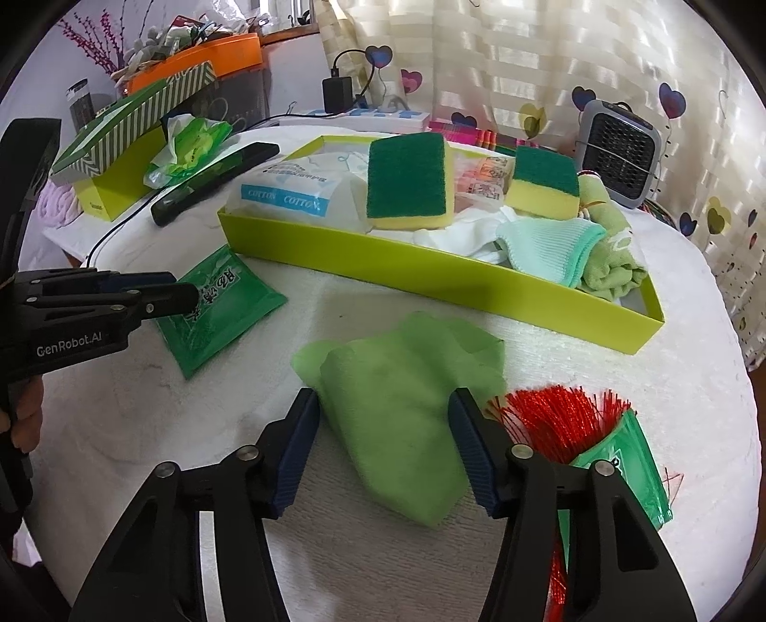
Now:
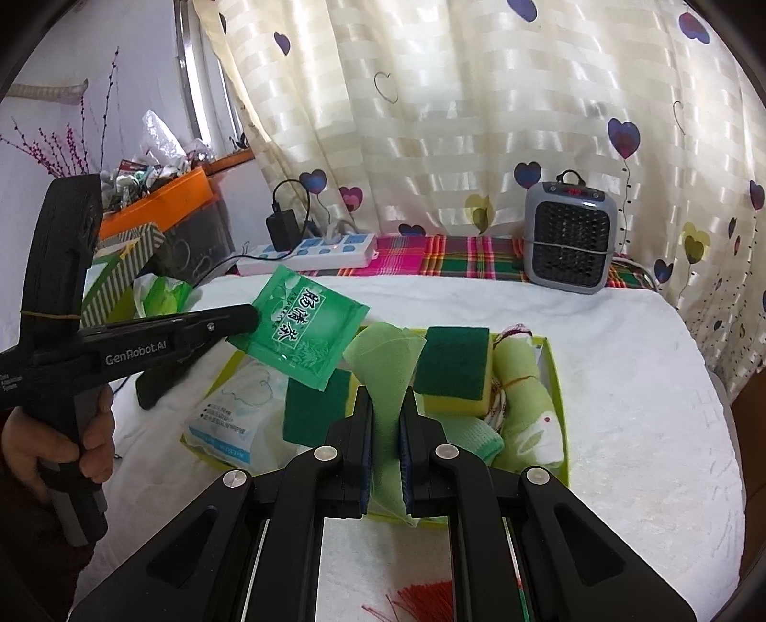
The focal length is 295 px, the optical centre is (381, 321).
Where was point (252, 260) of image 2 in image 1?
[298, 117]
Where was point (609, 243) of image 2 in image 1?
[651, 167]
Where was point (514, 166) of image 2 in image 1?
[573, 87]
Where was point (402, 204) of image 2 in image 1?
[462, 92]
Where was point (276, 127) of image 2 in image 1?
[354, 2]
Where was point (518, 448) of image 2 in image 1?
[614, 244]
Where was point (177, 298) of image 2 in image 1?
[214, 137]
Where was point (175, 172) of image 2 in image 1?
[231, 32]
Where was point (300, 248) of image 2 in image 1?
[352, 112]
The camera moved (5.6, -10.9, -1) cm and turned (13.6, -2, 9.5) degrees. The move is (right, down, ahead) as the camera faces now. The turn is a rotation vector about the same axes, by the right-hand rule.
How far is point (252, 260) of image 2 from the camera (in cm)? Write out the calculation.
In image 1: (298, 117)
Lens distortion: too large to triangulate
Depth ~ 48.9 cm
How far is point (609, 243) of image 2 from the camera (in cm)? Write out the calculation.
In image 1: (651, 167)
Lens distortion: too large to triangulate
Depth ~ 25.6 cm
